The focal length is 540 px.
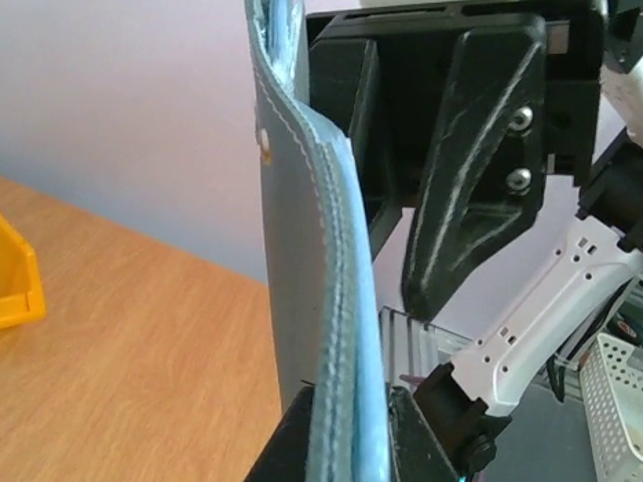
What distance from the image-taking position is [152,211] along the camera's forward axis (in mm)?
812

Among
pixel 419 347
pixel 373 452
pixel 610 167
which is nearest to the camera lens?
pixel 373 452

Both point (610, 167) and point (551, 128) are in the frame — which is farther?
point (610, 167)

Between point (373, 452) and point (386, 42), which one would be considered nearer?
point (373, 452)

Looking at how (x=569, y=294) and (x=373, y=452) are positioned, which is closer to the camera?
(x=373, y=452)

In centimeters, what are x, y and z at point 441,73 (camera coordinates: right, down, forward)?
(3.7, -5.1, 16.1)

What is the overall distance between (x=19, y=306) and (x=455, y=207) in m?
0.530

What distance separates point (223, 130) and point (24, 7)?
0.965 feet

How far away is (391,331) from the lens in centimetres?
81.0

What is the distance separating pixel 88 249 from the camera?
2.310 feet

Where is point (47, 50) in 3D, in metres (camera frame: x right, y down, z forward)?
(-0.364, -0.254, 0.725)

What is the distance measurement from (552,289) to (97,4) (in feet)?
2.100

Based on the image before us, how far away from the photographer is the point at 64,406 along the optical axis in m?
0.509

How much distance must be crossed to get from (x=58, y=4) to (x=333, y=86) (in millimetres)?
690

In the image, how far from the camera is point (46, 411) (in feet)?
1.636

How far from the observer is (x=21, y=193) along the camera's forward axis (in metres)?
0.751

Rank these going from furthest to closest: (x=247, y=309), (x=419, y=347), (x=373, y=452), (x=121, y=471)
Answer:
1. (x=419, y=347)
2. (x=247, y=309)
3. (x=121, y=471)
4. (x=373, y=452)

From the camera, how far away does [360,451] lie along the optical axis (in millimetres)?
67

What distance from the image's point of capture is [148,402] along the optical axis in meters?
0.546

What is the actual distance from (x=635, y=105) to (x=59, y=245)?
2.121 feet

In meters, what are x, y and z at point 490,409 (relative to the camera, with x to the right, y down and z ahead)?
(0.152, 0.151, 0.480)

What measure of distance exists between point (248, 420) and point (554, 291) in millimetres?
334

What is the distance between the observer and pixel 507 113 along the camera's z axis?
13.4 centimetres
